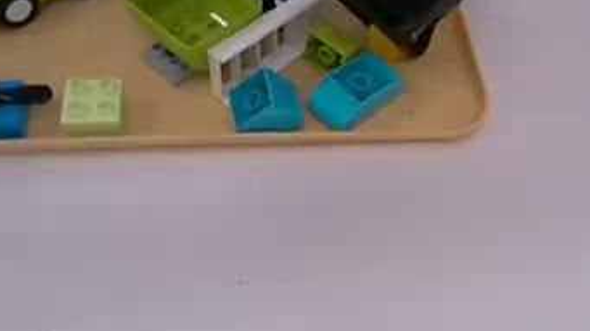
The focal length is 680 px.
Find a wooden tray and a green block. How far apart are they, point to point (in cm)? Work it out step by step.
Wooden tray: at (82, 38), depth ≈ 44.6 cm
Green block: at (94, 99), depth ≈ 39.7 cm
Offset in the image plane ≈ 5.2 cm
Depth offset = 44.6 - 39.7 = 4.9 cm
Straight-line distance = √(offset in the image plane² + depth offset²) = √(5.2² + 4.9²) = 7.1 cm
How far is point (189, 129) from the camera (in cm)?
41.9
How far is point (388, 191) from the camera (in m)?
0.42
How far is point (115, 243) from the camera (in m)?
0.37
